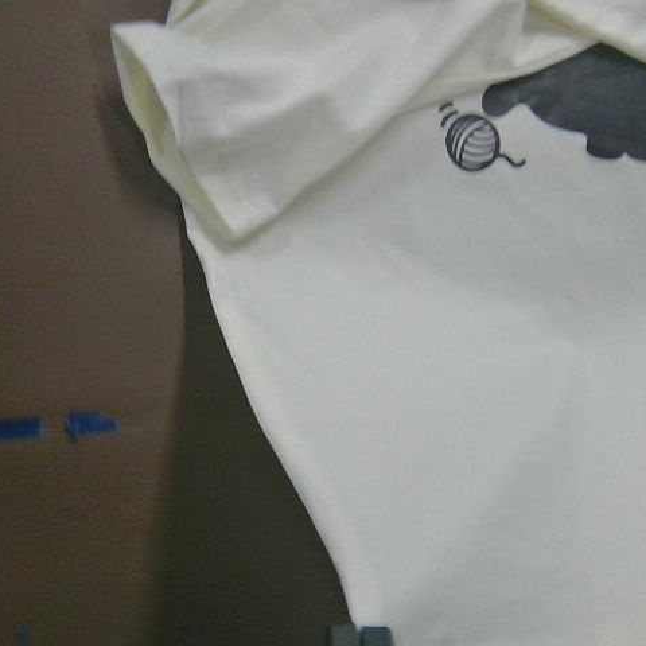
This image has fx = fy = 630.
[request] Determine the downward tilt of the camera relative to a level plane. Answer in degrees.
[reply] 80
